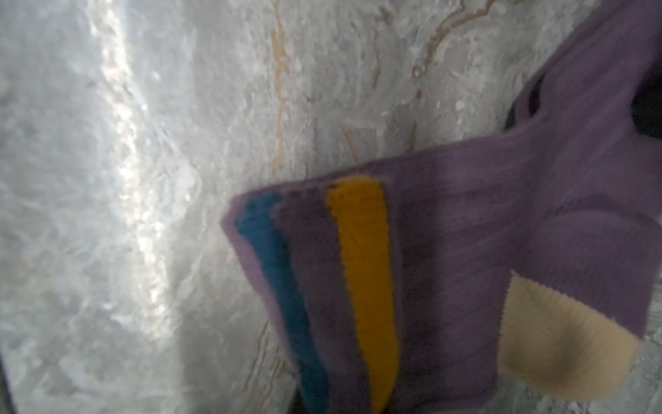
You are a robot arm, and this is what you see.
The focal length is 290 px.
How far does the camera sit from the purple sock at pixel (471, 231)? 10cm.
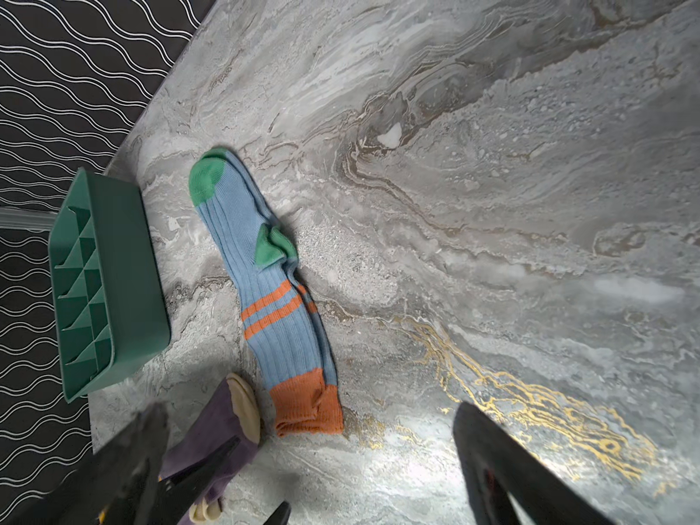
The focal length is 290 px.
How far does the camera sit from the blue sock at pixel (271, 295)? 31cm.
